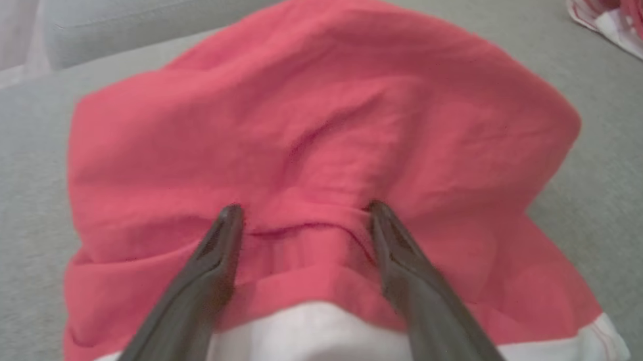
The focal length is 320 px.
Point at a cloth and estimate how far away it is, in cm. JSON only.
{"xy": [344, 104], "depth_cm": 9.5}
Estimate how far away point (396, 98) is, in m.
0.096
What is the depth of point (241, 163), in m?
0.099
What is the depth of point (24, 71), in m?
0.888
